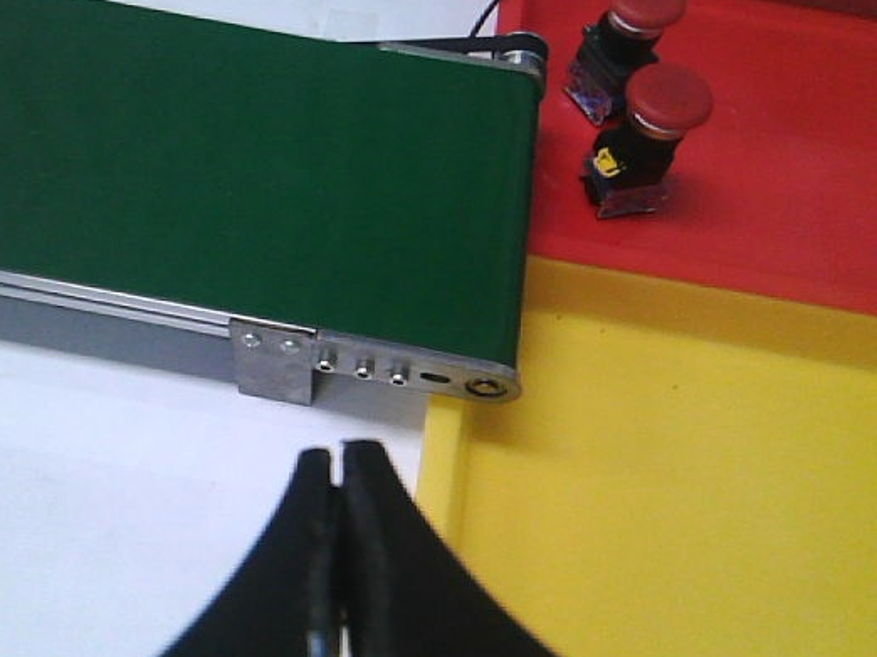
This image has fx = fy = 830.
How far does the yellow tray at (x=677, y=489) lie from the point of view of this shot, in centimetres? Roughly 36.1 cm.
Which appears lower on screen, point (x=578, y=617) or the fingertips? In the photo, point (x=578, y=617) appears lower than the fingertips.
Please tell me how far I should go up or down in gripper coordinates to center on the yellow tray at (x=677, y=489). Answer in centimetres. The gripper should go 13.9 cm down.
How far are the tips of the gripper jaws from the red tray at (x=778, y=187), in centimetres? About 41.3 cm from the red tray at (x=778, y=187).
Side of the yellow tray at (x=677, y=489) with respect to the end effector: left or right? Hmm, right.
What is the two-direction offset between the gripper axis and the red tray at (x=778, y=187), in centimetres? It's 23.2 cm right and 3.7 cm down.
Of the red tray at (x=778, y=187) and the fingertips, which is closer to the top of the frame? The red tray at (x=778, y=187) is nearer the top of the frame than the fingertips.
